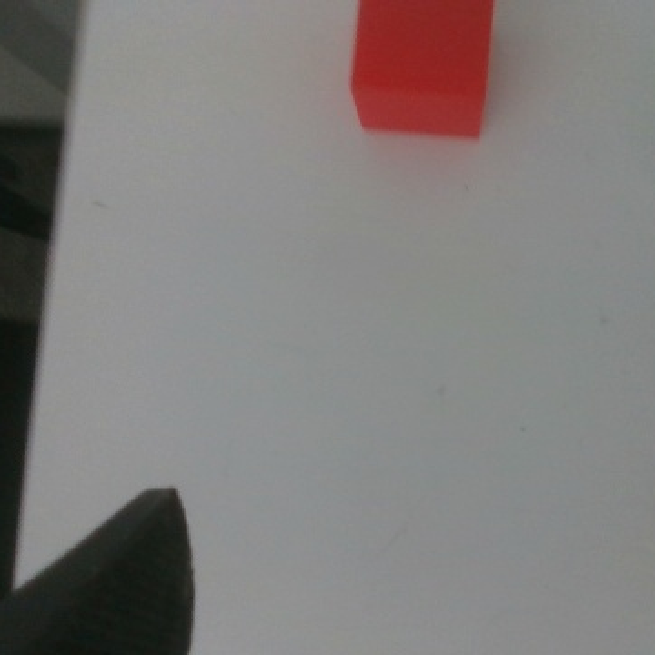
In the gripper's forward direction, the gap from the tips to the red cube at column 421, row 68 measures 20 centimeters.
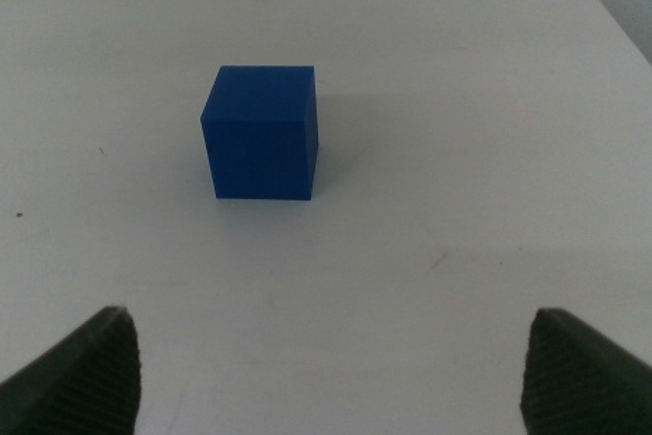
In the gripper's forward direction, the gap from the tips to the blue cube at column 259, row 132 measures 20 centimeters.
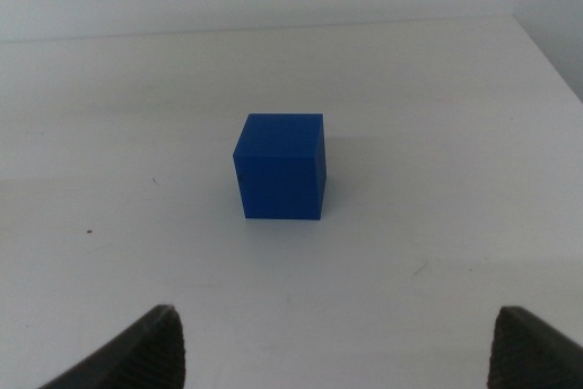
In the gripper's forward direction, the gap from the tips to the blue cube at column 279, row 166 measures 20 centimeters.
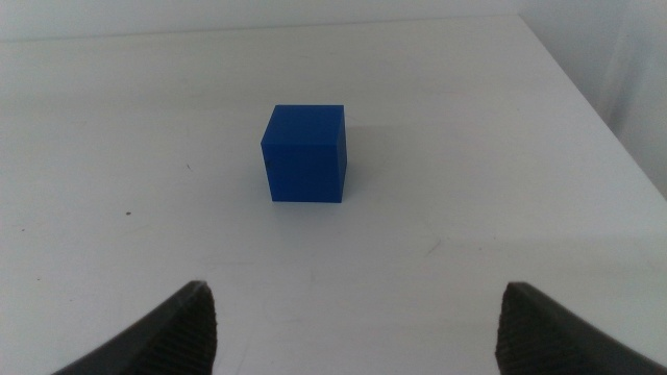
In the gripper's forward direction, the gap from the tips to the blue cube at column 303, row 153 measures 20 centimeters.
